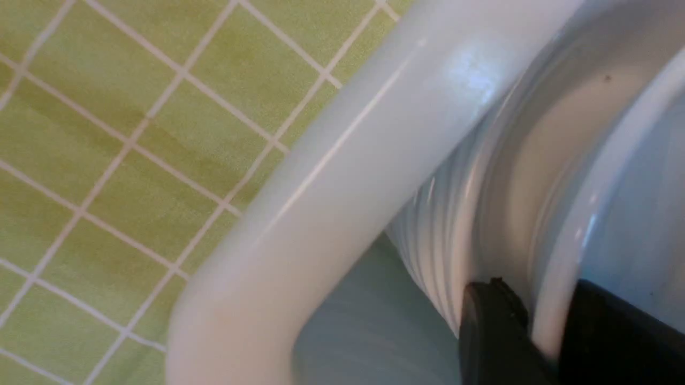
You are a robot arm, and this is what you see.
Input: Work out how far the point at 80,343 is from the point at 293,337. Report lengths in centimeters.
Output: 18.9 centimeters
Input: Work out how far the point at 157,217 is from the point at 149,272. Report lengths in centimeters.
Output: 2.7 centimeters
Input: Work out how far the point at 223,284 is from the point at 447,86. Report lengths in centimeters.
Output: 4.9 centimeters
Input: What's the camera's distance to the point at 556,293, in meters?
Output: 0.108 meters
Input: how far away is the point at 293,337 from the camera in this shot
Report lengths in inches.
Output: 3.4 inches
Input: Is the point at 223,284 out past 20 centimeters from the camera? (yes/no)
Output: no
